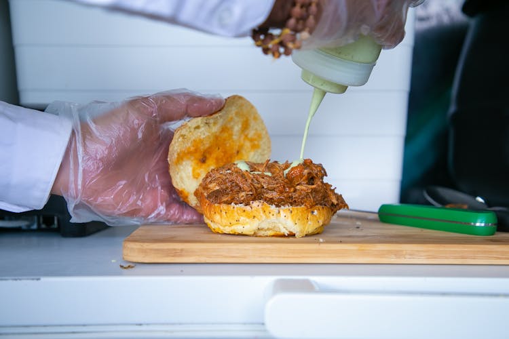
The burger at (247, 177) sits 0.469 m from the camera.
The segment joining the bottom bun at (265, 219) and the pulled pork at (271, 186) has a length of 0.025 m.
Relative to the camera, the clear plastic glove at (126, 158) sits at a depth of 0.512 m.
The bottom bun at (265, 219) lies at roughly 0.460 m from the camera.
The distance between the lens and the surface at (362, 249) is 0.430 m.
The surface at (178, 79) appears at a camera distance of 0.611 m.
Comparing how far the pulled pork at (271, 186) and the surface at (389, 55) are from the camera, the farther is the surface at (389, 55).
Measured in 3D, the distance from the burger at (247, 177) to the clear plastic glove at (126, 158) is 0.111 m.
